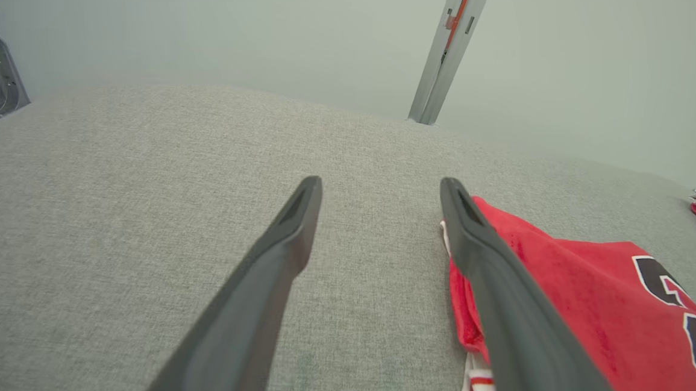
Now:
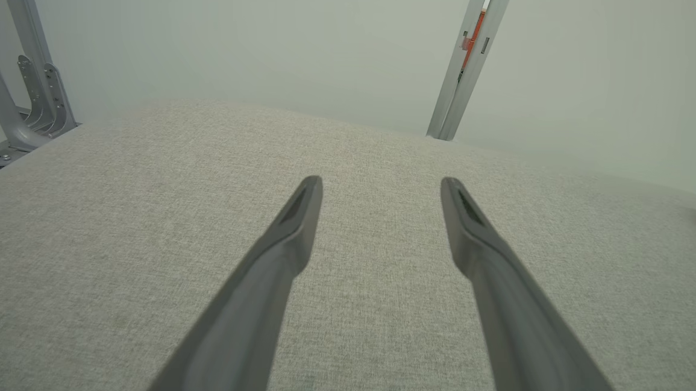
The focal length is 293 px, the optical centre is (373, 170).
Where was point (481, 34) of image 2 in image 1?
[465, 13]
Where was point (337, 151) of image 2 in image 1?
[311, 136]
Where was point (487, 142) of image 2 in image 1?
[469, 126]
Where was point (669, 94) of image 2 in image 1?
[648, 80]
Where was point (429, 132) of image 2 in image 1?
[410, 115]
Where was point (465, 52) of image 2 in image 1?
[449, 32]
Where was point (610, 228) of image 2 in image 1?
[590, 216]
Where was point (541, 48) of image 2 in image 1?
[526, 29]
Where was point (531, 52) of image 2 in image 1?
[516, 33]
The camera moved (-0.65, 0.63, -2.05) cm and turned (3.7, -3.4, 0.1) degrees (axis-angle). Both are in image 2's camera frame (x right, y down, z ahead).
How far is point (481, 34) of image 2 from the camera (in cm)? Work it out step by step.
Same point in image 1: (465, 13)
Lens distortion: small
Corrected for the turn = (465, 13) rotated by (-3.7, 3.4, -0.1) degrees = (481, 34)
Parallax in x = 481 - 481 = 0 px, too small to triangulate
Estimated depth ~ 64.8 cm
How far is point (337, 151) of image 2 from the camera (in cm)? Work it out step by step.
Same point in image 1: (311, 136)
Lens distortion: small
Corrected for the turn = (311, 136) rotated by (-3.7, 3.4, -0.1) degrees = (329, 155)
Parallax in x = 329 - 337 = -8 px, too small to triangulate
Estimated depth ~ 35.5 cm
